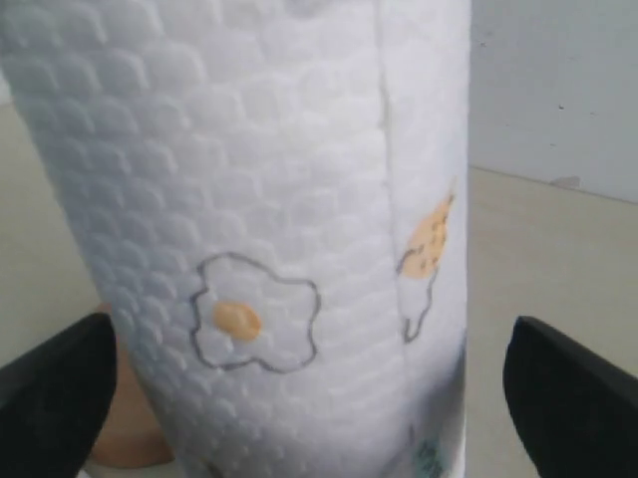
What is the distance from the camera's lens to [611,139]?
371 millimetres

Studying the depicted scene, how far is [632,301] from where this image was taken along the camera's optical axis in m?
0.301

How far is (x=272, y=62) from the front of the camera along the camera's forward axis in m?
0.057

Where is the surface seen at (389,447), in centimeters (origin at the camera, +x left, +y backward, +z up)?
(-1.4, -9.7, -4.5)

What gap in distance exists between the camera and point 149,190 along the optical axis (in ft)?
0.217

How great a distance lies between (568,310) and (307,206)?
0.942 feet

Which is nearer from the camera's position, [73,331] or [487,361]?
[73,331]

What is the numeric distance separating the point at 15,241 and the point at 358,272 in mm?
480

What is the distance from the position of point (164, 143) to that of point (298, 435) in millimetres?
58

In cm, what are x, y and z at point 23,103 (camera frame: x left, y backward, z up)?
(4.0, -6.8, 1.6)

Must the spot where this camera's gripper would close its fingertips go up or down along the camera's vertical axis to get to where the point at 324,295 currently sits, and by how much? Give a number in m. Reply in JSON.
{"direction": "up", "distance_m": 0.020}

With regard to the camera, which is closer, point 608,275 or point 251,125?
point 251,125

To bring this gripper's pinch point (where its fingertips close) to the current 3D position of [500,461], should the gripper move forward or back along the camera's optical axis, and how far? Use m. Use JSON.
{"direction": "forward", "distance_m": 0.109}

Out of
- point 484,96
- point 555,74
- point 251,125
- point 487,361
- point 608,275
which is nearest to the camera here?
point 251,125

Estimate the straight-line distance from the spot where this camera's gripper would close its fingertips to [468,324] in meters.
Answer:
0.207

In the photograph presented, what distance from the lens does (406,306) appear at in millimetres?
83

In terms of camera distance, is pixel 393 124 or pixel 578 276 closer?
pixel 393 124

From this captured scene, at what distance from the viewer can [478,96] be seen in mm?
423

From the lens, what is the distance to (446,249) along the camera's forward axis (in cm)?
8.6

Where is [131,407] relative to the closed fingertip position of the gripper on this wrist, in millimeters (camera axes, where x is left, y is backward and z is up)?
(97, -139, -67)

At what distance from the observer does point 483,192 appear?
426 millimetres

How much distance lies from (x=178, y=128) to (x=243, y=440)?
0.060 meters

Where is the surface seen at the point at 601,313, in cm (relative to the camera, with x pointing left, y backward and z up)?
(-16.9, -29.6, -5.7)

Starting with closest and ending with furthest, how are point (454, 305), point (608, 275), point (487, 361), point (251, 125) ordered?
point (251, 125), point (454, 305), point (487, 361), point (608, 275)

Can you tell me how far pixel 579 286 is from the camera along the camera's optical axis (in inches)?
12.49

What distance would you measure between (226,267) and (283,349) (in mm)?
17
